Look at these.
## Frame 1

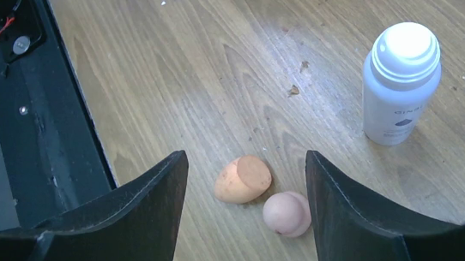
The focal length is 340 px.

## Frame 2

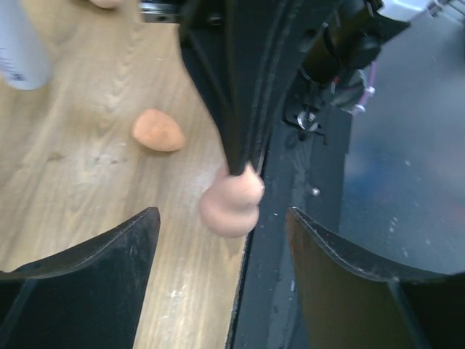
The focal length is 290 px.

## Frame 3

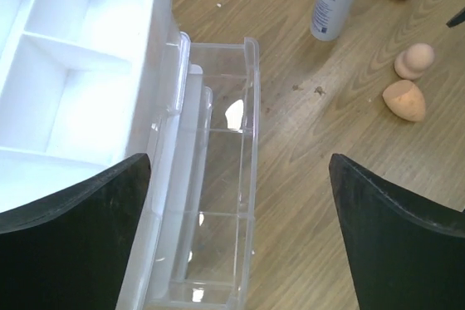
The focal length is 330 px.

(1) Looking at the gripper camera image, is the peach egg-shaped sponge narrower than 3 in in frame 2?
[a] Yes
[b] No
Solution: a
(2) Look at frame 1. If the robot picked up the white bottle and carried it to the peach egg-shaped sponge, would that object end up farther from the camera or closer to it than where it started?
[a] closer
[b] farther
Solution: b
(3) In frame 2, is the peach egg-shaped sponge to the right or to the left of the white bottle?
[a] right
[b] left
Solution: a
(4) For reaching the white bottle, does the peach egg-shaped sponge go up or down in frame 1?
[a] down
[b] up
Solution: b
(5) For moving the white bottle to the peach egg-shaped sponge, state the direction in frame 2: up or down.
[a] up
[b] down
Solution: b
